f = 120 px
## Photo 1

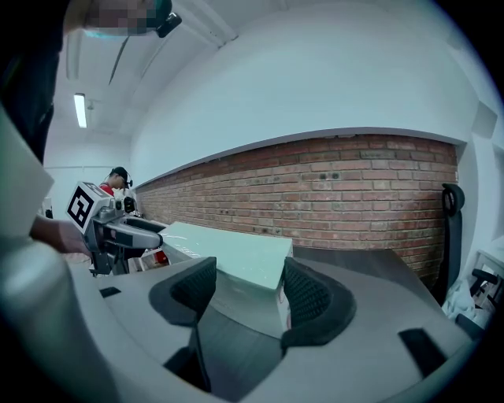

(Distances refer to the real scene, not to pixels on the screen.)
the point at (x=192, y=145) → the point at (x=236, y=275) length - 46 inches
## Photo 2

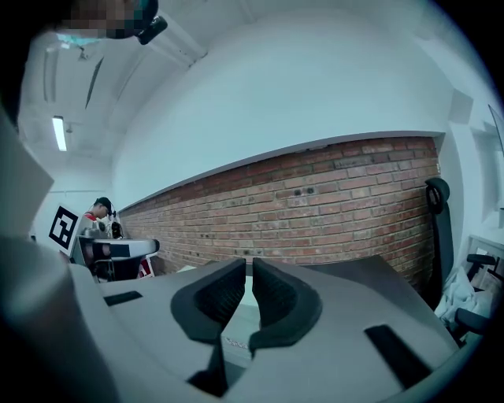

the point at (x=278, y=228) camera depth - 28 inches
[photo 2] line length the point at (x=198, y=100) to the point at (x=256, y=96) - 21 inches
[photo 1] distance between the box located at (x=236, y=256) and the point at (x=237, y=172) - 34 inches
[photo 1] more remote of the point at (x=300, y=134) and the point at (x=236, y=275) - the point at (x=300, y=134)
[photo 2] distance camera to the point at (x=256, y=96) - 23 inches
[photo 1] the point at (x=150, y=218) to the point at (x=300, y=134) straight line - 118 inches
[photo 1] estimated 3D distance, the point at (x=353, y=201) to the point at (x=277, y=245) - 29 inches
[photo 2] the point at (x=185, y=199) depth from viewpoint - 40 inches
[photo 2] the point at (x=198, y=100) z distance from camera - 30 inches
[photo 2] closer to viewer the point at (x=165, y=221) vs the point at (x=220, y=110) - the point at (x=220, y=110)
